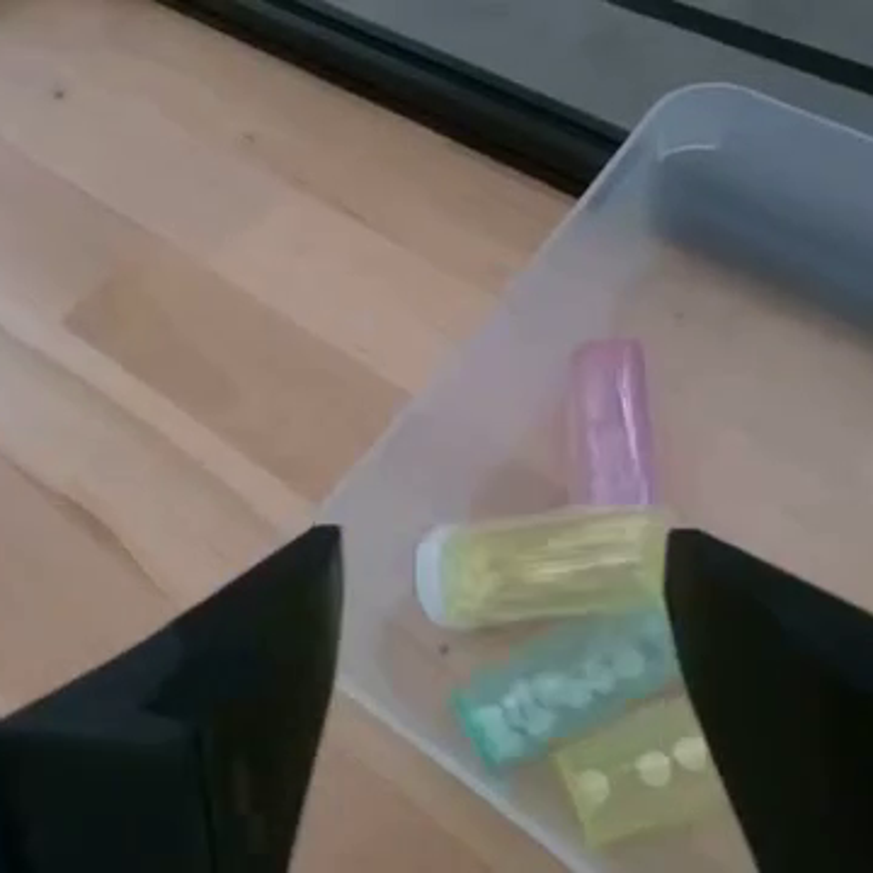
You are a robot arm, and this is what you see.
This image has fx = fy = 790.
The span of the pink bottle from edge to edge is 2.4 centimeters.
